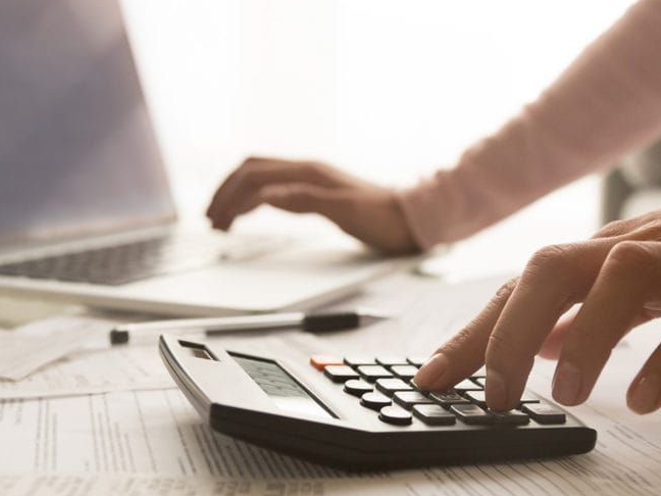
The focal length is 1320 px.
Q: From the camera's point of view, which is nearer: the laptop keyboard @ (139,259) or the calculator @ (363,409)?
A. the laptop keyboard
B. the calculator
A: B
Q: What's the physical length of the calculator @ (363,409)?
A. 0.077 meters
B. 0.138 meters
A: B
Q: closer to camera: the calculator keypad @ (424,405) or the black pen @ (251,324)?
A. the black pen
B. the calculator keypad
A: B
